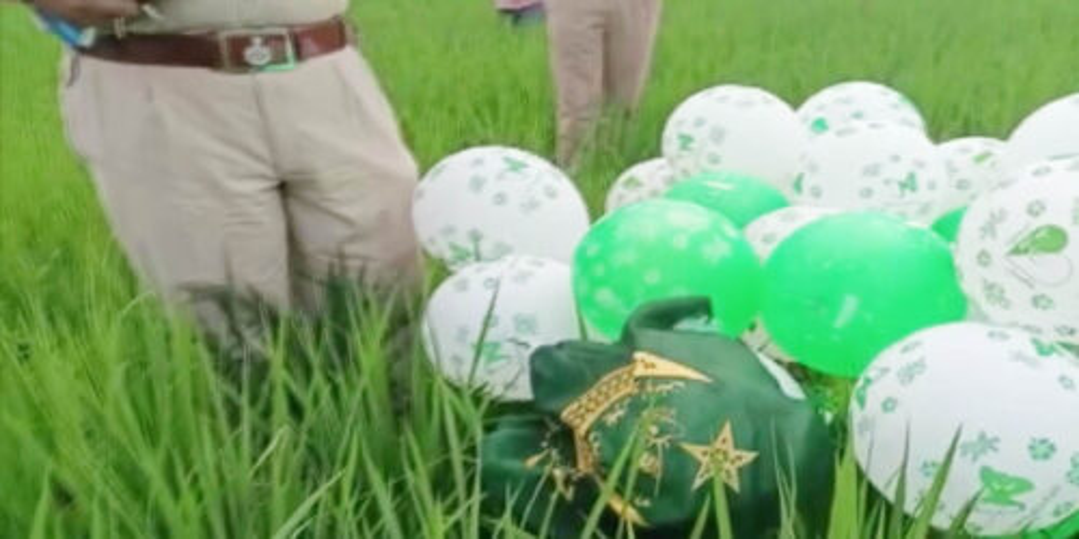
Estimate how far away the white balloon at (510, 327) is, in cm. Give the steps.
Endpoints: (420, 327), (581, 327)
Actual span: about 17.4 cm
Span in the image = 581 - 420 = 161 px
Focal length: about 1600 px
Distance = focal length * actual span / span in the image = 1600 * 17.4 / 161 = 172.9 cm
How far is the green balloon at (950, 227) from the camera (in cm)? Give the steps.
Endpoints: (962, 206), (950, 243)
Actual span: about 4.8 cm
Span in the image = sqrt((962 - 950)^2 + (243 - 206)^2) = 39 px
Distance = focal length * actual span / span in the image = 1600 * 4.8 / 39 = 196.9 cm
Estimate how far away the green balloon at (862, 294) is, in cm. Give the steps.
Endpoints: (761, 299), (966, 300)
Actual span: about 20.7 cm
Span in the image = sqrt((966 - 761)^2 + (300 - 299)^2) = 205 px
Distance = focal length * actual span / span in the image = 1600 * 20.7 / 205 = 161.6 cm
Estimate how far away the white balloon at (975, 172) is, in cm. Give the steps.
Endpoints: (965, 136), (965, 205)
Actual span: about 9.1 cm
Span in the image = 205 - 136 = 69 px
Distance = focal length * actual span / span in the image = 1600 * 9.1 / 69 = 211.0 cm
